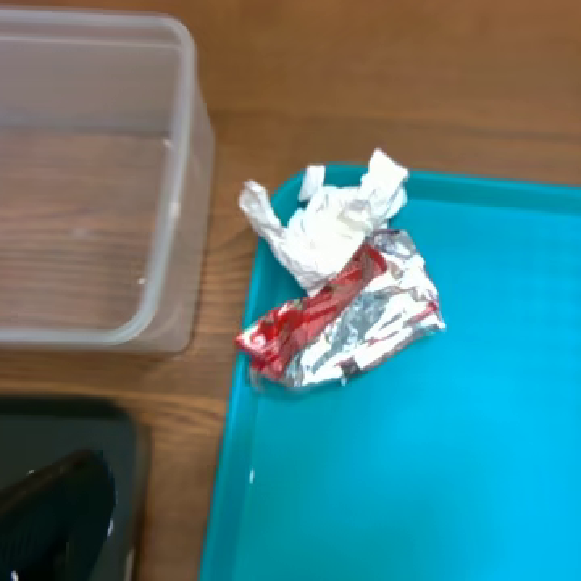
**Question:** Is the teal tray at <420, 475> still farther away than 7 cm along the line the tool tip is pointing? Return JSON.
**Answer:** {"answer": true}

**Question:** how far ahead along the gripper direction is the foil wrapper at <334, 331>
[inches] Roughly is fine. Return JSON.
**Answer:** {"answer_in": 7}

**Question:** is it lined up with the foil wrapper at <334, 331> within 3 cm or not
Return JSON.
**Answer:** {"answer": false}

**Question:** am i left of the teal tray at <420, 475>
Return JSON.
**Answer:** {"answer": true}

